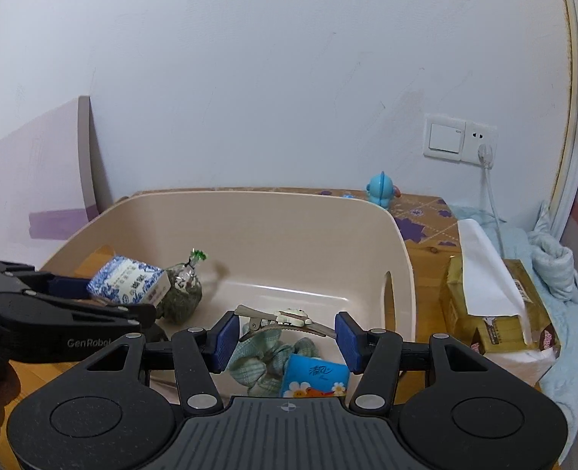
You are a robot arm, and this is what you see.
Distance from camera to the point at x=257, y=76: does it exceed 30 cm?
Answer:
Yes.
Depth estimate for the point at x=285, y=363, please.
Answer:
The point at x=285, y=363 is at a depth of 19.7 cm.
Tell me the distance from the viewpoint to the point at x=475, y=348.
Answer:
The point at x=475, y=348 has a depth from the camera of 17.9 cm.
Using depth, how far is the point at x=371, y=215 from the point at x=185, y=235?
Answer:
The segment joining the point at x=371, y=215 and the point at x=185, y=235 has a length of 20.9 cm.
Distance between the point at x=257, y=76 and the point at x=285, y=363 please
Answer:
The distance from the point at x=257, y=76 to the point at x=285, y=363 is 51.0 cm.
How far is the point at x=185, y=235 from where the picture was taken?
Answer:
The point at x=185, y=235 is at a depth of 32.0 cm.
Tell which is farther away: the point at x=127, y=260 or the point at x=371, y=215.
Answer:
Of the pair the point at x=127, y=260 and the point at x=371, y=215, the one farther out is the point at x=371, y=215.
How far does the camera sit from the point at x=297, y=221?
Answer:
The point at x=297, y=221 is at a depth of 28.5 cm.
